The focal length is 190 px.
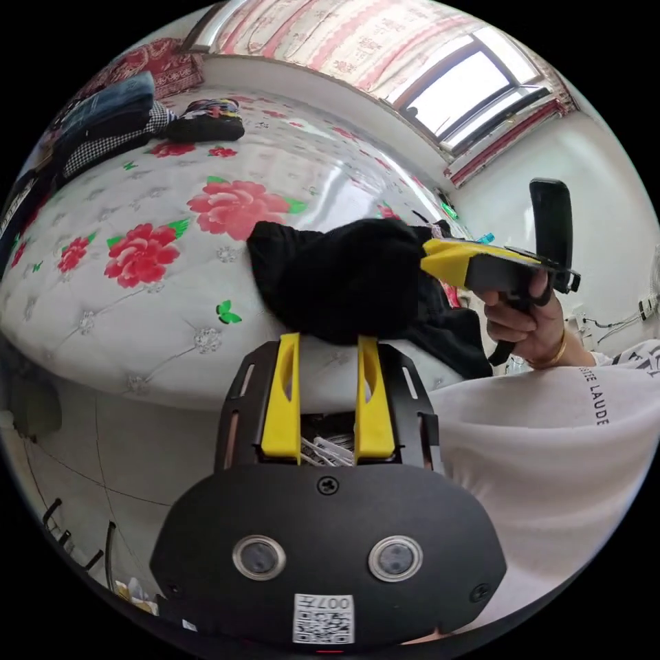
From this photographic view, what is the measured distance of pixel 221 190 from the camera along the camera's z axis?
308 millimetres

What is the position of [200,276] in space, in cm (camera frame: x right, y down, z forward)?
(-19.8, -8.6, 24.1)

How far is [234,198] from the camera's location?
31.8 cm

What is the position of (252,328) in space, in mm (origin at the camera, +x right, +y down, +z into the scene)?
(-113, -9, 257)

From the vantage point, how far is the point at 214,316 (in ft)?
0.769

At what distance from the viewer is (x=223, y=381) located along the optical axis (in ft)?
0.715

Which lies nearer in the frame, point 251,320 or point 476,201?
point 251,320

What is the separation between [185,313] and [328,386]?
0.776ft

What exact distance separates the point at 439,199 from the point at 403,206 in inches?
57.89

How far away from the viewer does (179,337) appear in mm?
202

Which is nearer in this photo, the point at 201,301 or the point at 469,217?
the point at 201,301

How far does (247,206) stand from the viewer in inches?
12.81

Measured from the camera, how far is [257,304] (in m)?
0.272

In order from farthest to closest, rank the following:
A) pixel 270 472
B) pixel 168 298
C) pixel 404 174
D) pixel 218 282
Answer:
pixel 404 174 > pixel 218 282 > pixel 168 298 > pixel 270 472

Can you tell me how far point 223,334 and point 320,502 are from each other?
24.3 cm

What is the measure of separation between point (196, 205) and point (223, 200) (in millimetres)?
58

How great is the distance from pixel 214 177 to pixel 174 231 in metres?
0.201

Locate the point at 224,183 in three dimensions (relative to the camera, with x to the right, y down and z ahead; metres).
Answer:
(-0.246, -0.341, 0.316)

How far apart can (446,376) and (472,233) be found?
1.977m

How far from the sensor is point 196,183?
0.279 metres

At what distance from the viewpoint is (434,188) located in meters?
1.704

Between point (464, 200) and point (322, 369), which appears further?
point (464, 200)

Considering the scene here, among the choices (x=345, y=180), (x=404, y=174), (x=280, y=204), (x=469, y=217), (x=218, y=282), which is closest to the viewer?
(x=218, y=282)
